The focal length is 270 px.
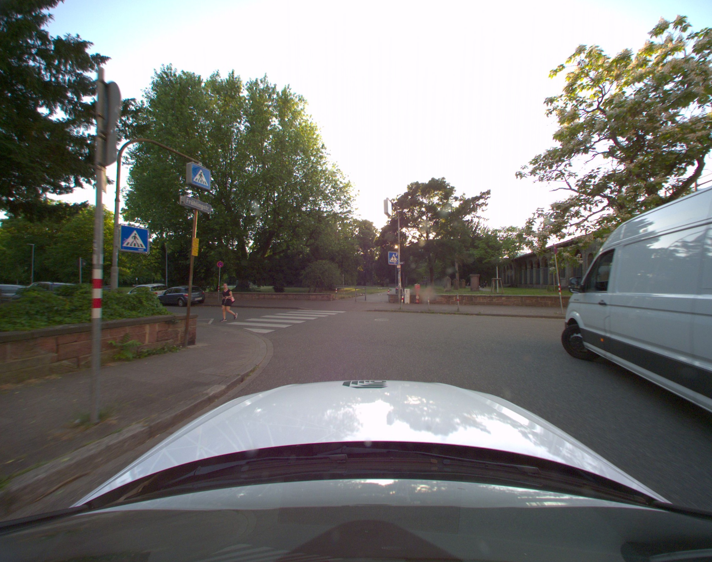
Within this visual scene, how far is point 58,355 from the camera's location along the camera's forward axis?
414 cm

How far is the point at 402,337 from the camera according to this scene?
699 cm

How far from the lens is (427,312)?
498 inches

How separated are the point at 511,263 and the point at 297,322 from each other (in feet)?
193

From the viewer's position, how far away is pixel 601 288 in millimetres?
4704

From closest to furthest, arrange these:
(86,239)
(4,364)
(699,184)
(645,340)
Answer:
1. (699,184)
2. (645,340)
3. (4,364)
4. (86,239)

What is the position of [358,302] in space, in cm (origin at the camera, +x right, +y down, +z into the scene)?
(-17, 155, 1781)

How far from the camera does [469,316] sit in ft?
36.9

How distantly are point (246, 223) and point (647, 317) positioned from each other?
24325mm

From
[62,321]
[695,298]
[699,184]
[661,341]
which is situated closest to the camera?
[695,298]

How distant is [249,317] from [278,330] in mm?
3977

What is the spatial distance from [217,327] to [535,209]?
54.3ft

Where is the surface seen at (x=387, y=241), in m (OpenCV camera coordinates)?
(3.35, -4.72, 33.26)

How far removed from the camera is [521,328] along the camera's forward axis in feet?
27.1

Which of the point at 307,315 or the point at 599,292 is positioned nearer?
the point at 599,292

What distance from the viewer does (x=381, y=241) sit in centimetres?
3399

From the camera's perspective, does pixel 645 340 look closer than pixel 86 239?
Yes

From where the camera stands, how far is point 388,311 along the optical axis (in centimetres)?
1348

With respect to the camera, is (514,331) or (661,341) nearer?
(661,341)

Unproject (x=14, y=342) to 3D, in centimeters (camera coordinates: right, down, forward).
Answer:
(-482, 87, 371)

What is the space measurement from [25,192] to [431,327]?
1197 centimetres

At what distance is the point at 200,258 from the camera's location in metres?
27.8

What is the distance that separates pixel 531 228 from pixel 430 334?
35.0ft
